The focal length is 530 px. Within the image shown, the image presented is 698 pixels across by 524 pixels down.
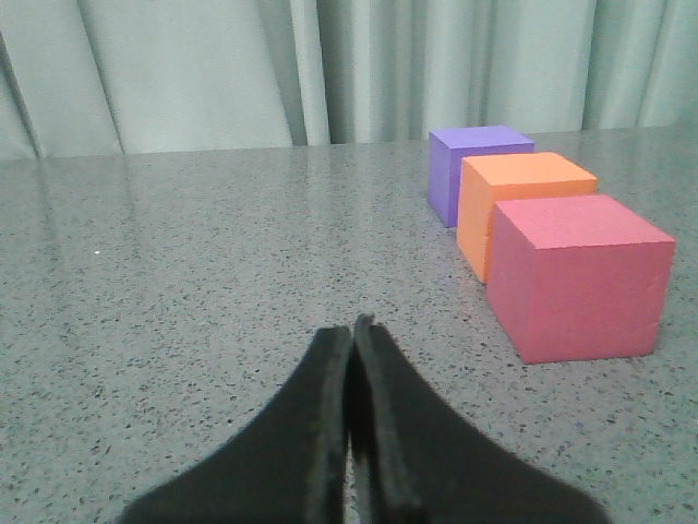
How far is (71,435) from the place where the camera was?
0.215 m

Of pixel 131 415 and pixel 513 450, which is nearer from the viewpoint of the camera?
pixel 513 450

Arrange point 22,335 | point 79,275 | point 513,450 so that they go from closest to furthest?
point 513,450 < point 22,335 < point 79,275

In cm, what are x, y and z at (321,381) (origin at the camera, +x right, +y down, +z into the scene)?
(-0.5, 2.4, 9.0)

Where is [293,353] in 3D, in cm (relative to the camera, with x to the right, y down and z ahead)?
(-2.7, 5.6, 25.8)

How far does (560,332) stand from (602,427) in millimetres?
44

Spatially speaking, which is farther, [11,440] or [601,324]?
[601,324]

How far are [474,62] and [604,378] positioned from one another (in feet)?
1.541

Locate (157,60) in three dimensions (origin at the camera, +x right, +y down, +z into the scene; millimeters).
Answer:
(-207, -191, 581)

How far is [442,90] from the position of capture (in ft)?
2.021

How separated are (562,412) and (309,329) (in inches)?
4.90

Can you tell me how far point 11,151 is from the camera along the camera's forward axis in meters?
0.610

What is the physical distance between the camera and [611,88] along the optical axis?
64.1 centimetres

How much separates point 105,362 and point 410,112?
476 mm

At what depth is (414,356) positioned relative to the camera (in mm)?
252

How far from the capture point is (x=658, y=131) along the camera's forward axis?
24.57 inches

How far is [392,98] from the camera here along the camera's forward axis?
63.2cm

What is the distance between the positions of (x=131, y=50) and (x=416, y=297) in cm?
45.0

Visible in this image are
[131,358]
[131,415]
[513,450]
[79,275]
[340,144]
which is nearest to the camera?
[513,450]

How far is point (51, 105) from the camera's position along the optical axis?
586mm

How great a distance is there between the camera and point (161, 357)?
25.9 centimetres

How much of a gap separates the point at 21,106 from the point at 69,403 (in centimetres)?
49.1
